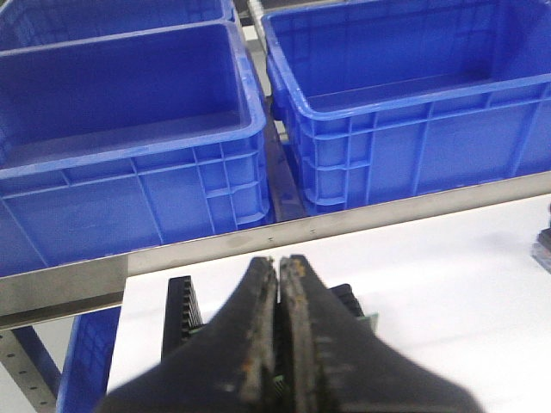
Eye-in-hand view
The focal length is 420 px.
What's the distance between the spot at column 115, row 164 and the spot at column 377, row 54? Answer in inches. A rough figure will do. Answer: 20 inches.
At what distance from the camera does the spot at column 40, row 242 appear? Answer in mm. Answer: 492 millimeters.
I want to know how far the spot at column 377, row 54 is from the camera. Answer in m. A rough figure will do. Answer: 0.75 meters.
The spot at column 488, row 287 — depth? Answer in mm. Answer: 464 millimeters.
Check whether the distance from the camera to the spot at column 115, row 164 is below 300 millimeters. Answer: No.
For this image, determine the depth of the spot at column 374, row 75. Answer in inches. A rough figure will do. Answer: 31 inches.
